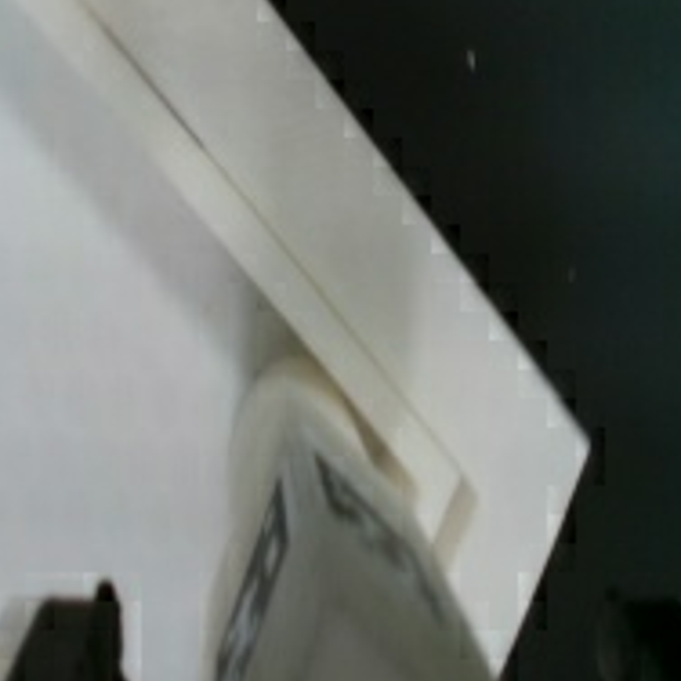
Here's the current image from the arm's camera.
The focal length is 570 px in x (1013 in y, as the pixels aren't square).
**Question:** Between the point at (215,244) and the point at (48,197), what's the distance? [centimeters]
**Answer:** The distance is about 3.9 centimeters.

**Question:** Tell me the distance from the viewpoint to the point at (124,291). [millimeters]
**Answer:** 138 millimeters, roughly.

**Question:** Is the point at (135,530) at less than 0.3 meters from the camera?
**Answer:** Yep

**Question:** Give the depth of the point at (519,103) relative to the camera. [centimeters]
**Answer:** Roughly 15.4 centimeters from the viewpoint.

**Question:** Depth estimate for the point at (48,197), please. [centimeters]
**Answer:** Its depth is about 13.2 centimeters.

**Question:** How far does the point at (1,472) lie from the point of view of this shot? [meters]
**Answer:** It's about 0.137 meters away.

